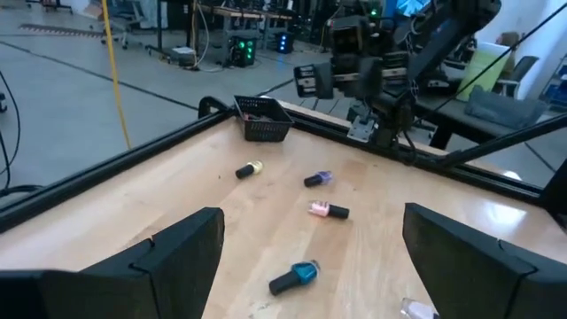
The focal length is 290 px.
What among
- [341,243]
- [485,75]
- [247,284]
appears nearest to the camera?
[247,284]

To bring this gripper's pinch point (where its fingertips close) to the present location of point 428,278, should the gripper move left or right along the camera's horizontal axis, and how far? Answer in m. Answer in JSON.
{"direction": "right", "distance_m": 0.035}

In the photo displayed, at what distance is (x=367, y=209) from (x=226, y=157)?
10.59 inches

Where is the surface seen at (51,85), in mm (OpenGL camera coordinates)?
(-2275, 749, -2759)

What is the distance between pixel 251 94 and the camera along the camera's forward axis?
12.194ft

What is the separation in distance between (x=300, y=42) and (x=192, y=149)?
6.24m

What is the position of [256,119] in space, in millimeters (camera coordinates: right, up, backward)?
(-73, 107, -710)

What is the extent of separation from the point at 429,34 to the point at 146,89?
319.6cm

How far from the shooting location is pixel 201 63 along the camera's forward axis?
4.57m

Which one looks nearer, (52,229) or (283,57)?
(52,229)

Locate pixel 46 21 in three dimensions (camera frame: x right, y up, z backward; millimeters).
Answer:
(-4023, 2367, -4778)

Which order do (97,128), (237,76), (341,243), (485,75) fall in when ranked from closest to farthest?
(341,243) < (485,75) < (97,128) < (237,76)

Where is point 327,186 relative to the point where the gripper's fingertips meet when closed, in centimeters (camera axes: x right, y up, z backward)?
(6.4, -2.4, -40.5)

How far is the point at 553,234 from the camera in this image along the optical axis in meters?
0.52

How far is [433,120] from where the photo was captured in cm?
93.8

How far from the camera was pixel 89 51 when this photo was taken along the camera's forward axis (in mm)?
3974

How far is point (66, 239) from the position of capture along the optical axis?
314 millimetres

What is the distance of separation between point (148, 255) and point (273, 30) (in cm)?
651.4

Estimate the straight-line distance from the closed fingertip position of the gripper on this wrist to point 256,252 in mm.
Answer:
262

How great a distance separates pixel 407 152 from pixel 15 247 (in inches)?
27.28

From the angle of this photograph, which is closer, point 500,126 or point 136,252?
point 136,252

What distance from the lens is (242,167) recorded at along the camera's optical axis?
488 millimetres

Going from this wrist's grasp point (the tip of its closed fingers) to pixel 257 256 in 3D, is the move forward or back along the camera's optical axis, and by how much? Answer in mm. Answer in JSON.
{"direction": "forward", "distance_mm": 236}

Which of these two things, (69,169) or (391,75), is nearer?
(391,75)

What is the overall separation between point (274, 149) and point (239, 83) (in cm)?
361.7

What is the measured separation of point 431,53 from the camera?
60.7 cm

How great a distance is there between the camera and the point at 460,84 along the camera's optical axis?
1.09 m
